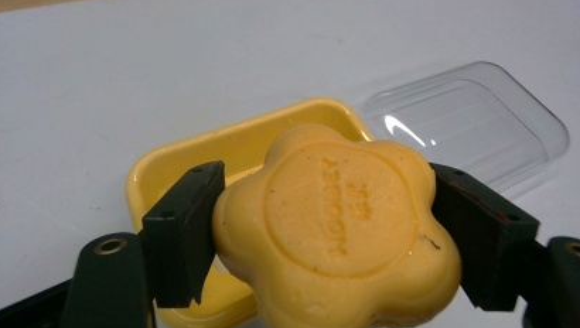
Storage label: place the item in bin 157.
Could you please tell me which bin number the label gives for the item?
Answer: Bin 157
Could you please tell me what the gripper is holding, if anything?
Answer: A yellow-orange, flower-shaped soap bar
Give me the depth of the yellow dish at pixel [177, 160].
Answer: 15.9 centimetres
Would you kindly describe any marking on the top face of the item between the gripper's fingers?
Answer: It has raised or stamped lettering inside a round outline.
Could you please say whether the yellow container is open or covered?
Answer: The yellow container is open, with a clear lid lying beside it.
